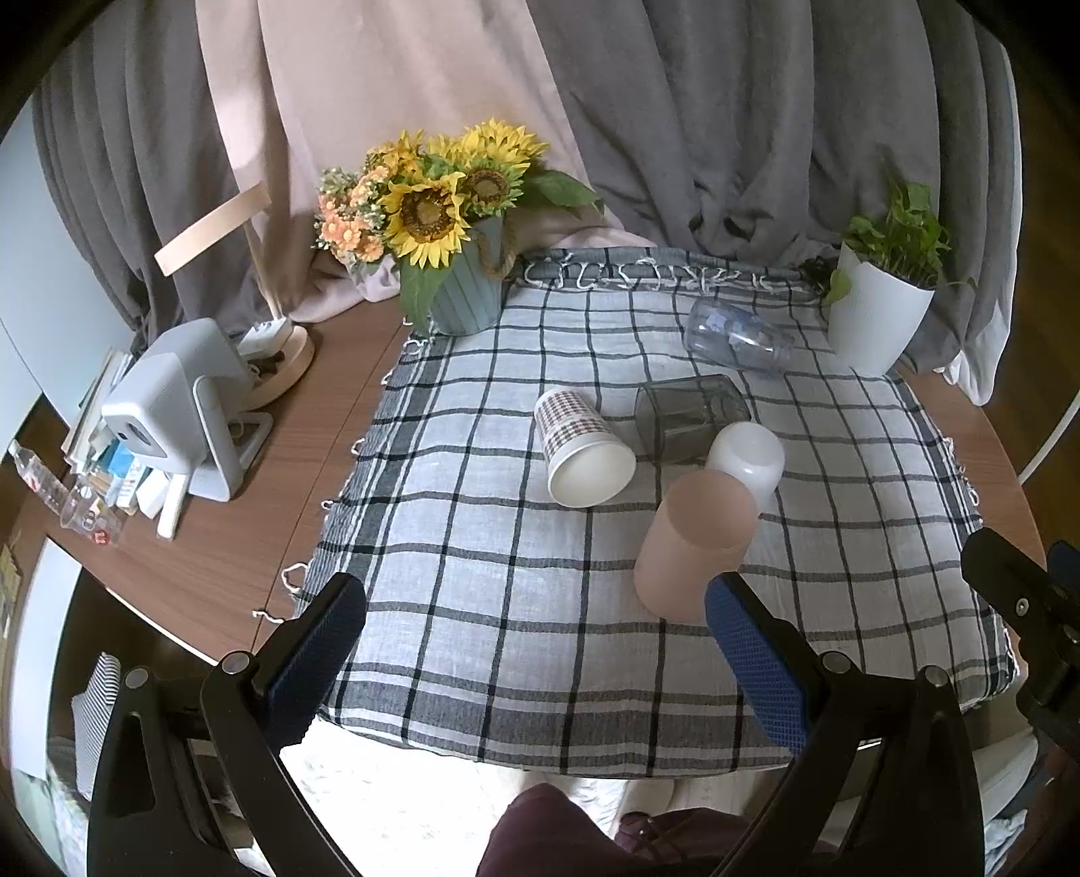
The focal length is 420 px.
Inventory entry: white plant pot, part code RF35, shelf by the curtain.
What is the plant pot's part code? The plant pot's part code is RF35.
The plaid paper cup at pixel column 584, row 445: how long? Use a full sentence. Physically, the plaid paper cup at pixel column 584, row 445 is about 9.9 cm in length.
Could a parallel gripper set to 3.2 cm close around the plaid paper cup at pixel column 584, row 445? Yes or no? No
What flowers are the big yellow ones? Sunflowers
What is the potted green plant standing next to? It is standing next to the clear bluish cup lying on its side.
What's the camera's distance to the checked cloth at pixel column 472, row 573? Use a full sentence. From the look of it, the checked cloth at pixel column 472, row 573 is 32.7 cm from the camera.
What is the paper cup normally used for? It is normally used for holding drinks.
